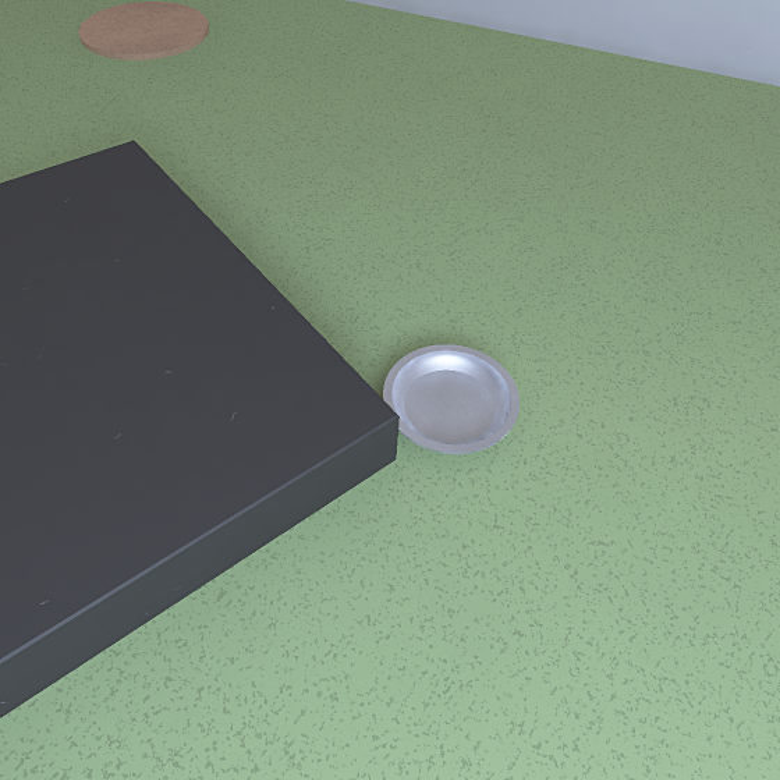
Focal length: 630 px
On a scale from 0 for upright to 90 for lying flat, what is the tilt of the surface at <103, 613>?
About 0 degrees
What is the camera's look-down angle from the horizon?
About 52 degrees
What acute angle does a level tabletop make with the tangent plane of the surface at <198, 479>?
About 0 degrees
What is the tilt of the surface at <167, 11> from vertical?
About 90 degrees
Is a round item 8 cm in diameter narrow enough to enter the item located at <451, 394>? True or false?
False
